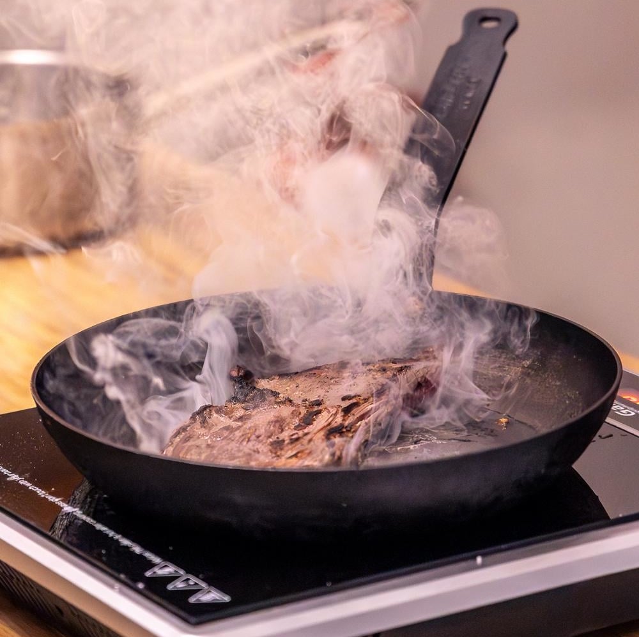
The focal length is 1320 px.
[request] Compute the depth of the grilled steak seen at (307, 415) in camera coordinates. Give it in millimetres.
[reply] 636 mm
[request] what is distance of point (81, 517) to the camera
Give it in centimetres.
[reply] 60.7 cm
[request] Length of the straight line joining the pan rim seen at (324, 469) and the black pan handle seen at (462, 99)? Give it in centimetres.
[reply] 32.0 cm
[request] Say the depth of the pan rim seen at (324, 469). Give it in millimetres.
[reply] 534 mm
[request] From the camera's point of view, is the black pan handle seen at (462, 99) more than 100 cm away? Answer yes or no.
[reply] No
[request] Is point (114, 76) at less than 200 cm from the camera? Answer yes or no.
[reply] Yes
